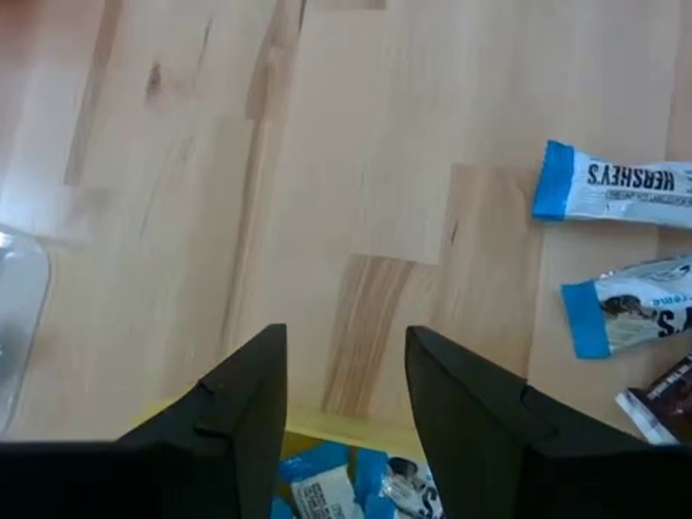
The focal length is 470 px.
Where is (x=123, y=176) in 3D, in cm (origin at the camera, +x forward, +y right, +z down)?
(25.7, -12.7, -4.8)

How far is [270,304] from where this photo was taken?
0.231 meters

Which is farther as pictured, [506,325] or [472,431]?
[506,325]

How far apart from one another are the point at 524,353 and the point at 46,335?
0.251 meters

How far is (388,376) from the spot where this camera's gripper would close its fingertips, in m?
0.114

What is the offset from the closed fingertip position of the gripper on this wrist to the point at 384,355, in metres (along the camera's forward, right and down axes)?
(0.109, 0.017, 0.024)

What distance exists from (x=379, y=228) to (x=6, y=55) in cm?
27.3

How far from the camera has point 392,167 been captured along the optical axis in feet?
0.759

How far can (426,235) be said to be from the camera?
0.224 m

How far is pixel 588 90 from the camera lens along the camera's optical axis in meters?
0.221

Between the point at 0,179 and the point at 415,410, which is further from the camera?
the point at 0,179

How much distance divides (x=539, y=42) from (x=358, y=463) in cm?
21.1

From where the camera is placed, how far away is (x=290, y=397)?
223 mm

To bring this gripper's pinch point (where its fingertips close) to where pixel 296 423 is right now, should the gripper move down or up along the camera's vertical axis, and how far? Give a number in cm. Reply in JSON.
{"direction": "down", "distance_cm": 5.5}

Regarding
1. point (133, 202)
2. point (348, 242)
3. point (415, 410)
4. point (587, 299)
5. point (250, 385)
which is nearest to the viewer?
point (250, 385)

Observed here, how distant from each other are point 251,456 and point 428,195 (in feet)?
0.588

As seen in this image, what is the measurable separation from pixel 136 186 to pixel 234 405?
224mm

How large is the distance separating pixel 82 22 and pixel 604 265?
1.057 feet

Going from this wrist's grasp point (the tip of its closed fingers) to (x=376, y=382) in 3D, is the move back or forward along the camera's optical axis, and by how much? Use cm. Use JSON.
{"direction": "forward", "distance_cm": 10.8}

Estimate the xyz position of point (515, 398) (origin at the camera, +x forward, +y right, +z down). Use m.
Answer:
(0.072, 0.025, 0.021)

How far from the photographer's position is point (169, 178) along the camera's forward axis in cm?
25.2

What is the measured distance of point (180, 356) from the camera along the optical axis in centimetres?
23.5

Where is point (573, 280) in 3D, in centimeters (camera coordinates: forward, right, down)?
(21.0, 9.8, 0.9)

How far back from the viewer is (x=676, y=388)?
0.617 ft

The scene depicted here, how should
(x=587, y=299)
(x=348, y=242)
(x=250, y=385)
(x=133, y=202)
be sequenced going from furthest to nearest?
(x=133, y=202) → (x=348, y=242) → (x=587, y=299) → (x=250, y=385)

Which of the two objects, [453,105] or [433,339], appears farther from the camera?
[453,105]

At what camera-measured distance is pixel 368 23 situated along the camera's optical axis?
24.5 centimetres
